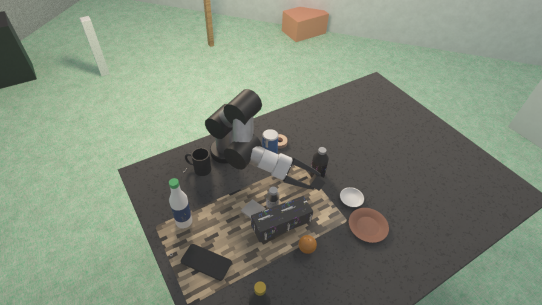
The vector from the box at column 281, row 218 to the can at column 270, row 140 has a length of 0.34 metres.
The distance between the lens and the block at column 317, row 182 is 1.29 metres.
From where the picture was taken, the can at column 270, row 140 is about 1.43 metres away.
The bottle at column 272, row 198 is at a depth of 1.28 metres.
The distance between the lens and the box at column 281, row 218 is 1.24 metres.
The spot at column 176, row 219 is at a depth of 1.24 metres.
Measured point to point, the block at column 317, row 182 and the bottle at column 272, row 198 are 0.17 metres apart.
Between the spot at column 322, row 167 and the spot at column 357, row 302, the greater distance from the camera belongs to the spot at column 322, row 167.
